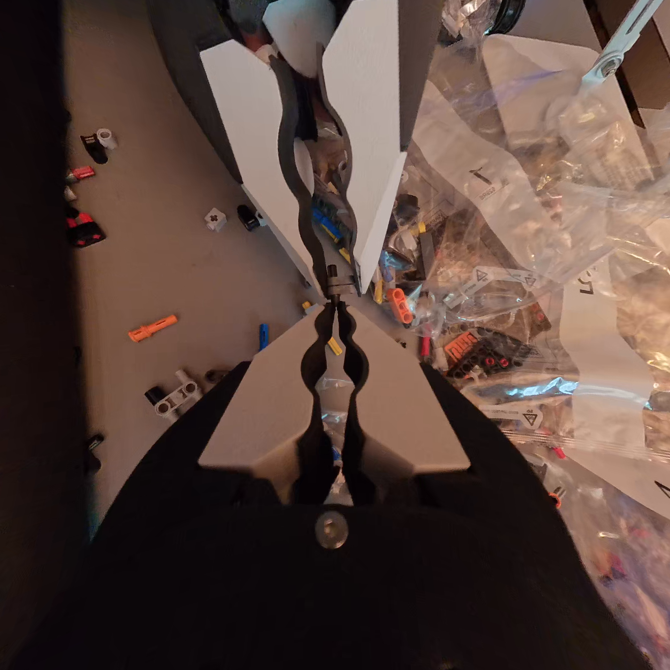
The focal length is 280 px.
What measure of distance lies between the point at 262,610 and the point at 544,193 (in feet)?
0.892

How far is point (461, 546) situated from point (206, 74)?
152 millimetres

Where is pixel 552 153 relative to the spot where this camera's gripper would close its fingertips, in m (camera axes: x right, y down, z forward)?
(0.178, -0.134, 0.078)

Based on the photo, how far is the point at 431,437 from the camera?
0.230 feet

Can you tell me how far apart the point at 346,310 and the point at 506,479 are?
8.3 centimetres

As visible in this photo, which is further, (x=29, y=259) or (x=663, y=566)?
(x=663, y=566)

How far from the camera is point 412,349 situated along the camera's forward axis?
19.4 cm

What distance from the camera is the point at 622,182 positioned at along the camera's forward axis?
232 millimetres

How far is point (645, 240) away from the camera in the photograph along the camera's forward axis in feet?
0.692

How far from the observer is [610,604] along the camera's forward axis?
6.20 inches

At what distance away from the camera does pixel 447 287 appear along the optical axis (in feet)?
0.608

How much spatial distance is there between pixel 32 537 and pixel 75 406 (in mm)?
53

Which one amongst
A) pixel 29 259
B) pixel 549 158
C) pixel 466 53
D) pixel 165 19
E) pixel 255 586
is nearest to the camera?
pixel 255 586

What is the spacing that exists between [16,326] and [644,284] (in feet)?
1.294

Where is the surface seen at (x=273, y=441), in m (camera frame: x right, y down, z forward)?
(-0.015, 0.026, 0.068)

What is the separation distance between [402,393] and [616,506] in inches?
9.06

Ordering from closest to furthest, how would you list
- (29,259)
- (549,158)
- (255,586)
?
(255,586)
(29,259)
(549,158)

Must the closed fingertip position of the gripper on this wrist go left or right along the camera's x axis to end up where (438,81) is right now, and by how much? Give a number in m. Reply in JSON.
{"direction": "right", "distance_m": 0.089}

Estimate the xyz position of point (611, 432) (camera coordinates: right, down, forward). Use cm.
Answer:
(16.9, 6.0, 17.2)

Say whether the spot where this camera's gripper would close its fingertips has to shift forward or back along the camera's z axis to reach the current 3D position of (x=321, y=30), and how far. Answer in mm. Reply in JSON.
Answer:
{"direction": "back", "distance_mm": 51}

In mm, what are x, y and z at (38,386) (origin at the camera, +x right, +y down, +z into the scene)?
(-135, 23, 127)

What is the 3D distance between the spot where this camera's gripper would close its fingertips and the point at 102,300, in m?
0.131

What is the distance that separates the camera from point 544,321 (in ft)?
0.635

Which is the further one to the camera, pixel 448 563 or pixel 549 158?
pixel 549 158

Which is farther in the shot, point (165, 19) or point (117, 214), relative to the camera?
point (117, 214)

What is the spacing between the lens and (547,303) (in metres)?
0.194

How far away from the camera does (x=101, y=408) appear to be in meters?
0.148
